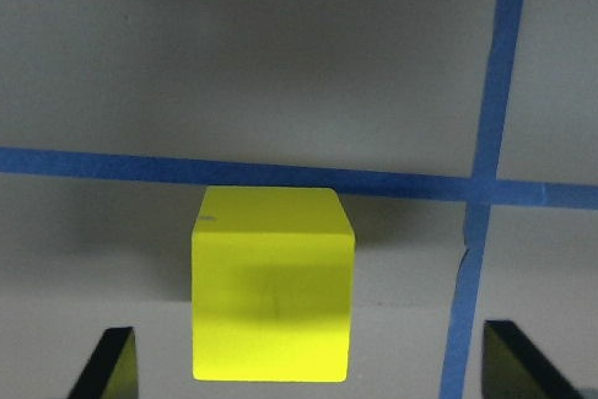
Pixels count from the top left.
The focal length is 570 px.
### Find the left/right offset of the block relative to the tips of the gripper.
Left 9 millimetres.

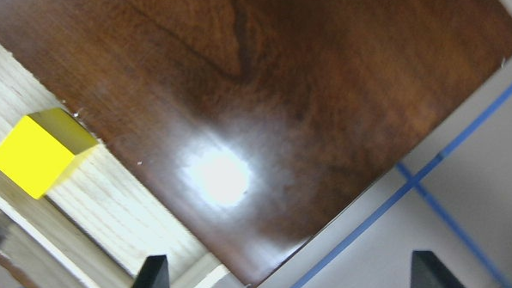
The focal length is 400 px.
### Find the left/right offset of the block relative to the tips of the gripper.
Left 204 millimetres.

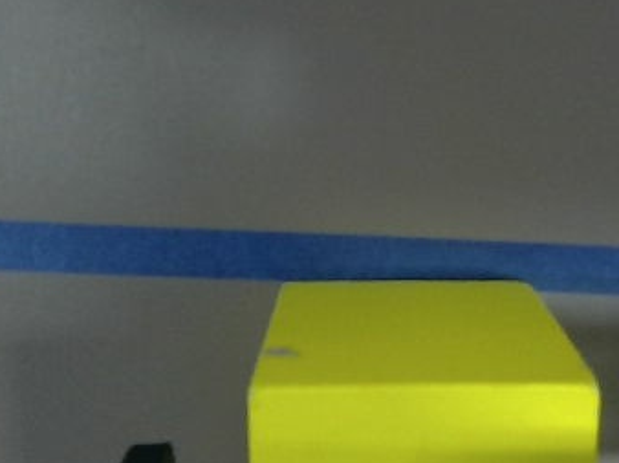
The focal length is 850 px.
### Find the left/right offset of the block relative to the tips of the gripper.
Left 4 millimetres.

